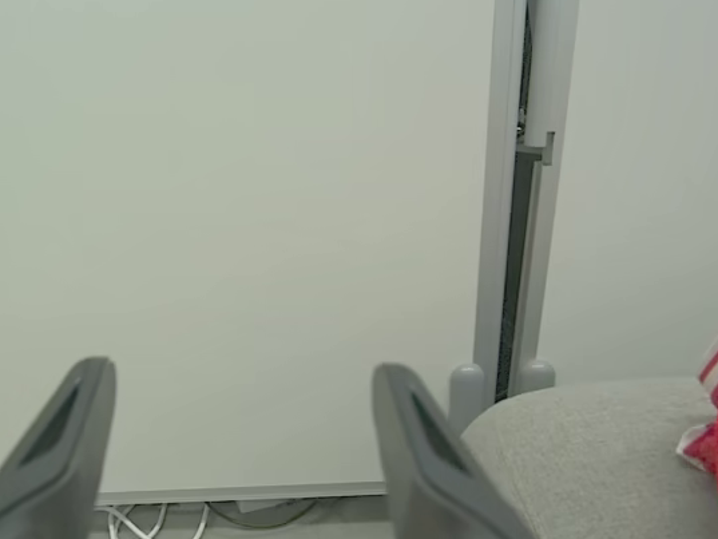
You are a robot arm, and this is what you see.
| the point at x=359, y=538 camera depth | 0.843 m |
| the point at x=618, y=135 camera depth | 0.732 m |
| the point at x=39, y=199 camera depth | 0.677 m |
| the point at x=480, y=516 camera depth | 0.076 m |
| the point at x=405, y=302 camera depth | 0.761 m |
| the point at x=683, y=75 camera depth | 0.720 m |
